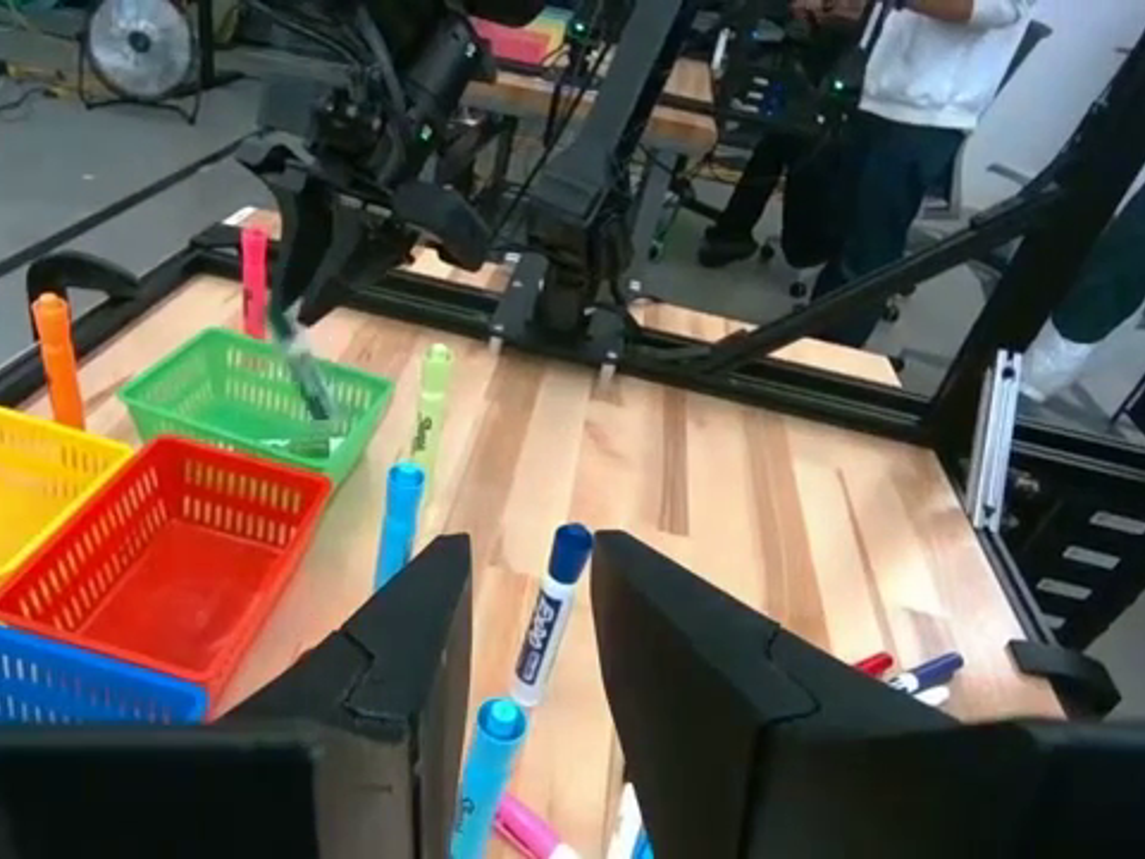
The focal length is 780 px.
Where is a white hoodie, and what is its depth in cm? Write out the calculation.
Pixel: (936, 68)
Edges: (875, 46), (1007, 68)
Apparent span = sqrt((1007 - 875)**2 + (68 - 46)**2) = 134 px
Actual span ~ 31.4 cm
Depth = focal length * actual span / apparent span = 780 * 31.4 / 134 = 182.8 cm
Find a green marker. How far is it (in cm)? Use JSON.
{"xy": [440, 356], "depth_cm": 46.9}
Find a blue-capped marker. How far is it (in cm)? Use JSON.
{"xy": [406, 478], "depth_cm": 37.0}
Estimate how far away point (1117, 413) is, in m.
2.280
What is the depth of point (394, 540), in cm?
38.9
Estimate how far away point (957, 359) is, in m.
0.667
